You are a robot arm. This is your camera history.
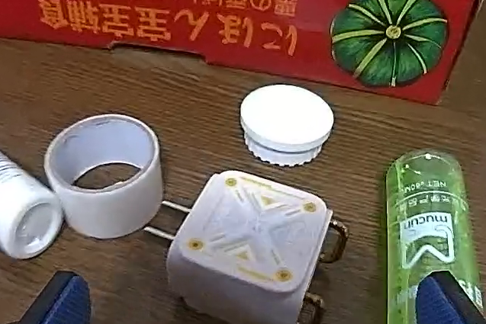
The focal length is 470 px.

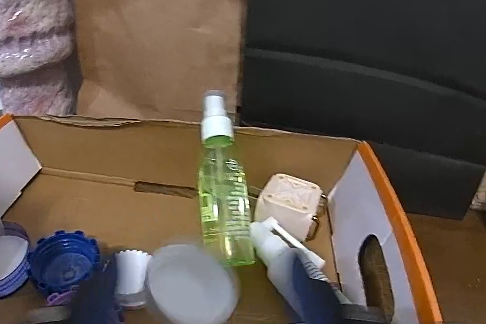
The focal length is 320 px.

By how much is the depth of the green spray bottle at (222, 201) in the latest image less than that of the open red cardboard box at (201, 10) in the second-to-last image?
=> 32 millimeters
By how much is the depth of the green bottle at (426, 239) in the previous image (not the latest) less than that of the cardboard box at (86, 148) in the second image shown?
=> 131 millimeters
